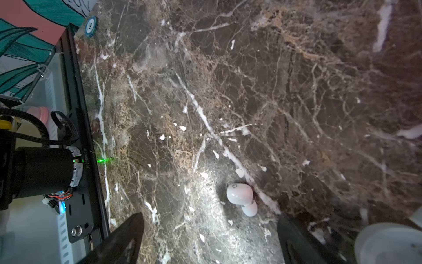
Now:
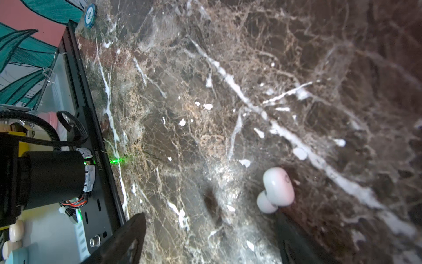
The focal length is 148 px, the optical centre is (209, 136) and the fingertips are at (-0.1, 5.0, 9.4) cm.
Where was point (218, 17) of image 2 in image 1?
[196, 60]
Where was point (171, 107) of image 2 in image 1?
[154, 123]
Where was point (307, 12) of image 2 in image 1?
[253, 74]
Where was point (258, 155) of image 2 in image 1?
[213, 171]
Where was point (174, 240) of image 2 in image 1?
[146, 232]
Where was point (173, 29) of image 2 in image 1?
[163, 59]
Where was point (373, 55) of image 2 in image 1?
[287, 114]
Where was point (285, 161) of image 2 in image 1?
[230, 177]
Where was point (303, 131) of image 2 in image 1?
[243, 157]
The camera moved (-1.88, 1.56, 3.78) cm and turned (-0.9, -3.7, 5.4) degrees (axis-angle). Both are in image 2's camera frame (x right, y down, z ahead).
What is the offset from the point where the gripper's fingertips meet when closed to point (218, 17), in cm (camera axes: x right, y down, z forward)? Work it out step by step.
Match in image 1: (196, 60)
Lens distortion: small
With the camera's turn undone = (196, 60) rotated by (0.9, 3.7, -5.4) degrees = (198, 59)
Parallax in y = 59 − 17 = 42 px
Pixels from centre = 59 − 136 = -77 px
Depth = (focal length × move down − pixels from centre × move ahead) / parallax = (148 × 1.56 − (-77) × 3.78) / 42 = (230.88 − (-291.06)) / 42 = 521.94 / 42 = 12.4 cm
Right of the camera ≈ 0.8 cm
Down from the camera ≈ -9.4 cm
Offset = (right, down, depth) − fingertips = (0.8, -9.4, 12.4) − (-0.1, 5.0, 9.4) = (0.9, -14.4, 3.0) cm
Would closing now pinch that exact spot? no
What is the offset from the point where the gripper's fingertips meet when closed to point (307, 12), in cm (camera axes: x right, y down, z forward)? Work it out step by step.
Match in image 1: (253, 74)
Lens distortion: small
With the camera's turn undone = (253, 74) rotated by (0.9, 3.7, -5.4) degrees = (258, 66)
Parallax in y = 66 − 12 = 54 px
Pixels from centre = 66 − 136 = -70 px
Depth = (focal length × move down − pixels from centre × move ahead) / parallax = (148 × 1.56 − (-70) × 3.78) / 54 = (230.88 − (-264.6)) / 54 = 495.48 / 54 = 9.2 cm
Right of the camera ≈ 6.1 cm
Down from the camera ≈ -7.2 cm
Offset = (right, down, depth) − fingertips = (6.1, -7.2, 9.2) − (-0.1, 5.0, 9.4) = (6.2, -12.2, -0.2) cm
Would closing now pinch that exact spot? no
